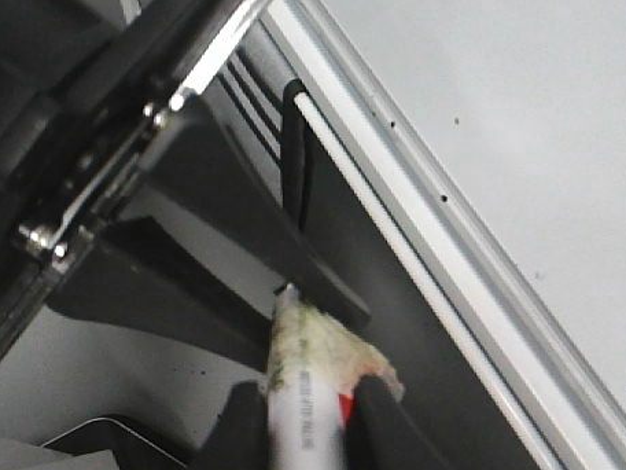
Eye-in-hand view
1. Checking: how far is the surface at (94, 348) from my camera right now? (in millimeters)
roughly 1155 mm
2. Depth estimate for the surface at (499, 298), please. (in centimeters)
roughly 34.0 cm
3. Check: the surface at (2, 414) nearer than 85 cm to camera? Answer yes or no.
no
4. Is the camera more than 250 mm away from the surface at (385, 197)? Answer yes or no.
yes
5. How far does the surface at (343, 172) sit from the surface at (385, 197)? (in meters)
roughly 0.069 m
